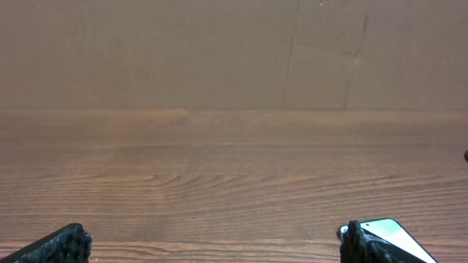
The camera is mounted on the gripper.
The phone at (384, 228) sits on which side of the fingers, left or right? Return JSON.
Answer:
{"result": "right"}
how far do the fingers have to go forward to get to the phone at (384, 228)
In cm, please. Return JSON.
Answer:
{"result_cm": 16.4}
